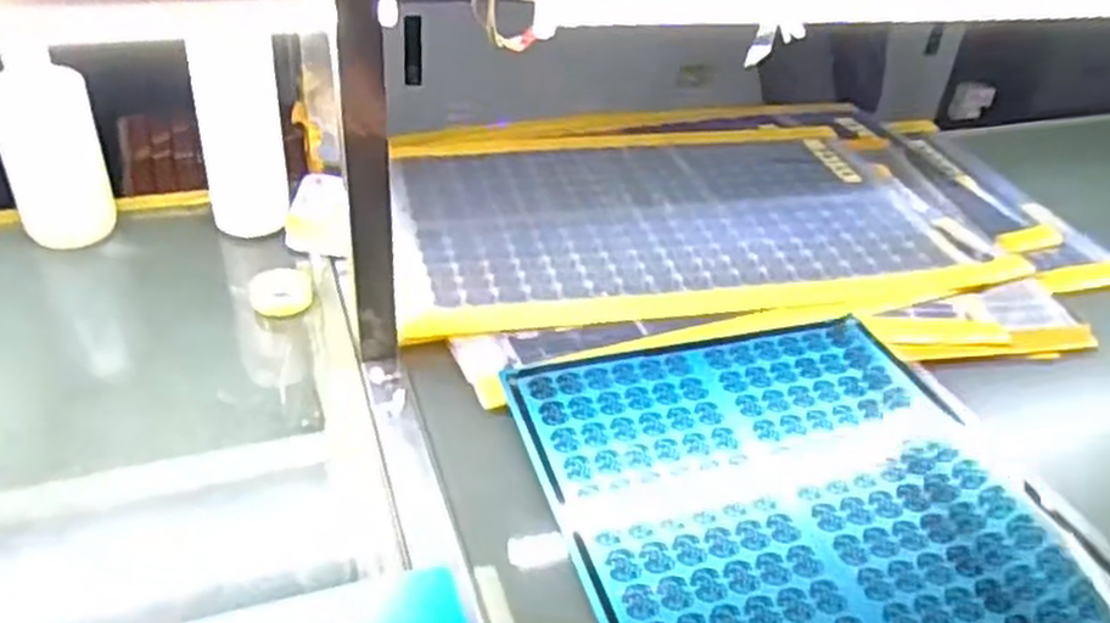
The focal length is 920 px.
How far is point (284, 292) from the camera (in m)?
0.751
